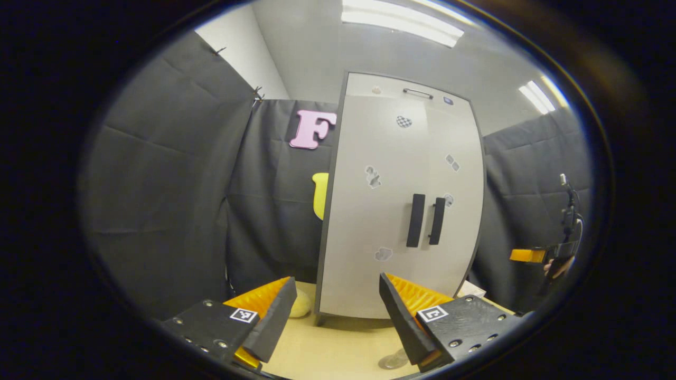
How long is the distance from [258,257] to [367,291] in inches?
28.17

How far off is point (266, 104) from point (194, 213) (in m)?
0.991

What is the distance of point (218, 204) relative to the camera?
0.799 meters

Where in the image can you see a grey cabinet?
[401, 201]

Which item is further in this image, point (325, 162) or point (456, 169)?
point (325, 162)

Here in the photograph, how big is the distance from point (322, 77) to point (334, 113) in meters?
1.599

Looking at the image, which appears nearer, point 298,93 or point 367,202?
point 367,202

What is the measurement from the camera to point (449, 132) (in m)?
0.455

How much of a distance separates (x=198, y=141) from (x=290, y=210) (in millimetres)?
693

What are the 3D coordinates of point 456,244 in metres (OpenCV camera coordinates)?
(0.392, 0.191, 0.428)

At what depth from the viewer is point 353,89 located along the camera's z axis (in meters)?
0.490

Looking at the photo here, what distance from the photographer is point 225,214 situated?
84.9 cm

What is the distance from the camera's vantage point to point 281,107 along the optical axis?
1046 mm

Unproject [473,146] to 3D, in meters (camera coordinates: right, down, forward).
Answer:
(0.500, -0.193, 0.445)

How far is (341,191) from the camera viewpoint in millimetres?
466

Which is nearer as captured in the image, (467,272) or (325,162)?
(467,272)

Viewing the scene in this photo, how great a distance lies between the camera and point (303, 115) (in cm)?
105.3

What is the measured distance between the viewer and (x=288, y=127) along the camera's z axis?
1026mm
